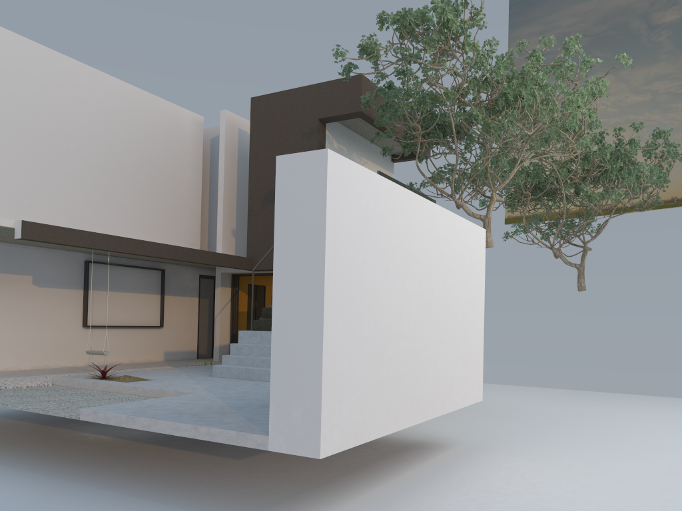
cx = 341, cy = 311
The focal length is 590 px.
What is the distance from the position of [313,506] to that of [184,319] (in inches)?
358

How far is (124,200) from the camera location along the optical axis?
1210cm

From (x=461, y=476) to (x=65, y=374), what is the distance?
22.4 ft

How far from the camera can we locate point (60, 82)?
35.5ft

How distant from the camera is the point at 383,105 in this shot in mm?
10006

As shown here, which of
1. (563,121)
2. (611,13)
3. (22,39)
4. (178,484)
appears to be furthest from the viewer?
(611,13)

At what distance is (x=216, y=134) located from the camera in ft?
48.3

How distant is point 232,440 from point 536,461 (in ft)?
13.8

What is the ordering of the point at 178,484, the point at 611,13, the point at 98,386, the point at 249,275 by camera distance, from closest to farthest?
1. the point at 178,484
2. the point at 98,386
3. the point at 249,275
4. the point at 611,13

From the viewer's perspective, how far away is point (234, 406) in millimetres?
6197

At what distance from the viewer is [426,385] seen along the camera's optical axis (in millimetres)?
6282

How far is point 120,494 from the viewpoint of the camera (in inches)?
218

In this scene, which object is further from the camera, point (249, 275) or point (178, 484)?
point (249, 275)

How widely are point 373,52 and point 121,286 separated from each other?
708 cm

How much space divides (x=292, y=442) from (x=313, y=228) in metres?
1.67

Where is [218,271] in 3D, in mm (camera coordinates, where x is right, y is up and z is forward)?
(-2824, 902, 13515)

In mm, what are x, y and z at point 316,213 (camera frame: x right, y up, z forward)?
(-186, 745, 4509)

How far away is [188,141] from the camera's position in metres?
13.6

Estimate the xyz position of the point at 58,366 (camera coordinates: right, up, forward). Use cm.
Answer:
(-522, -103, 1086)

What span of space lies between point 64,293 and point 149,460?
17.7 ft

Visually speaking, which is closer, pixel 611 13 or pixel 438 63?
pixel 438 63

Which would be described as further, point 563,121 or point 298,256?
point 563,121

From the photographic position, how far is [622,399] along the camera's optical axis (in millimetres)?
13834
